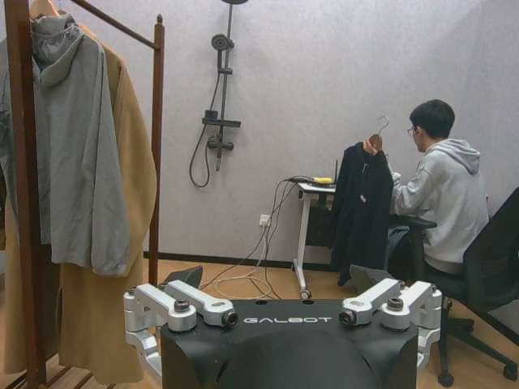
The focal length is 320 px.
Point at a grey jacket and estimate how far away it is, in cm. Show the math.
Location: (85, 227)
Edge pixels: (73, 20), (87, 266)
Apparent size = √((87 - 73)² + (266 - 20)²) = 246 px
Real size ≈ 68.8 cm
Distance from the camera = focal length · real size / apparent size = 320 · 68.8 / 246 = 89.5 cm
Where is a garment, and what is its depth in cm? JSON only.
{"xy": [365, 182], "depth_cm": 153.0}
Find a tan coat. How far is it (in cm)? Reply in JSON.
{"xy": [92, 344], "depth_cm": 102.1}
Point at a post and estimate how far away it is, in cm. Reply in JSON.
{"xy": [19, 26], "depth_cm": 87.2}
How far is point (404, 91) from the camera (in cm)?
238.5
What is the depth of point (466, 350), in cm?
172.7
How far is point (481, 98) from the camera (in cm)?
221.0
